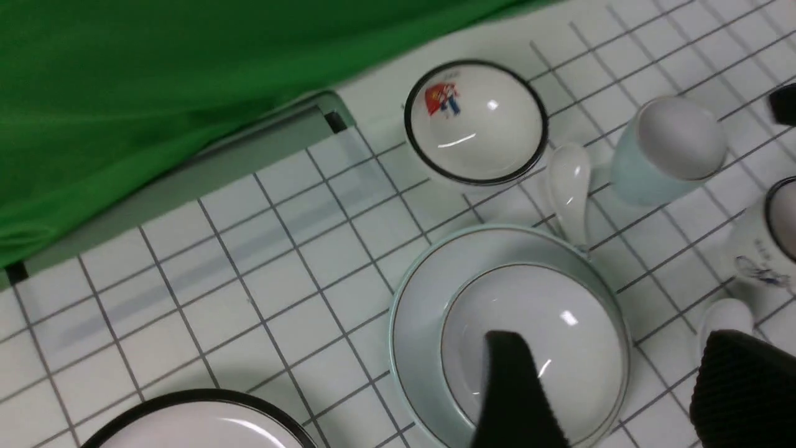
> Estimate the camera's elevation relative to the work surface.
The camera is at 0.418 m.
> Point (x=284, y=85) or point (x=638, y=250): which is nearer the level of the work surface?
It's point (x=638, y=250).
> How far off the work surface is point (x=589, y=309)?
Its height is 0.026 m.
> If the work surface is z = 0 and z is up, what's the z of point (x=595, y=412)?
It's 0.017 m up.
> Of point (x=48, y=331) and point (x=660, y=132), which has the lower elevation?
It's point (x=48, y=331).
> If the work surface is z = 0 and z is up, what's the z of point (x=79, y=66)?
It's 0.125 m up.
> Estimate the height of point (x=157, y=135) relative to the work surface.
Its height is 0.040 m.
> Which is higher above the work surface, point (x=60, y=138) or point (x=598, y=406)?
It's point (x=60, y=138).
